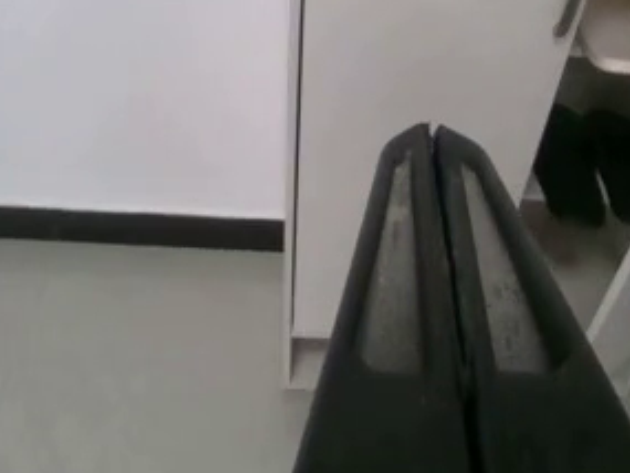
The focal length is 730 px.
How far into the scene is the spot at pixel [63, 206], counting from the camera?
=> about 83.9 cm
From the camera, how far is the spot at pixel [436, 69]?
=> about 45.8 cm
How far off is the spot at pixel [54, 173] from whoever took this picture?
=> about 80.4 cm
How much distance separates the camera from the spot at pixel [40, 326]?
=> about 80.5 cm
